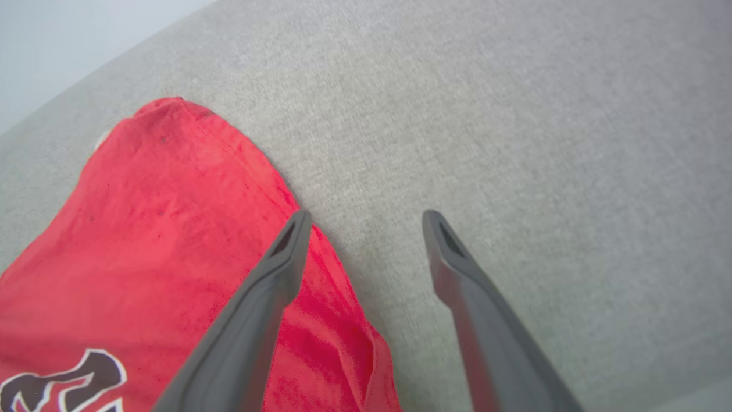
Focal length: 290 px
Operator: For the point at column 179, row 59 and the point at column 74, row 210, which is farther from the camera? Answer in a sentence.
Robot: When the point at column 179, row 59 and the point at column 74, row 210 are compared by camera distance, the farther is the point at column 179, row 59.
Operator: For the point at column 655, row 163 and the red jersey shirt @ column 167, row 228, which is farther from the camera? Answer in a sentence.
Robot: When the point at column 655, row 163 and the red jersey shirt @ column 167, row 228 are compared by camera distance, the farther is the red jersey shirt @ column 167, row 228.
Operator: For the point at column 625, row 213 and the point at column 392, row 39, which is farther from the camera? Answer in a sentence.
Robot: When the point at column 625, row 213 and the point at column 392, row 39 are compared by camera distance, the farther is the point at column 392, row 39.
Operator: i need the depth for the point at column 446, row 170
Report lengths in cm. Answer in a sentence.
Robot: The range from the camera to the point at column 446, row 170 is 15.3 cm.
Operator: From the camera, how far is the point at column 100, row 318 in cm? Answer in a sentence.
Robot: The camera is separated from the point at column 100, row 318 by 16.6 cm.
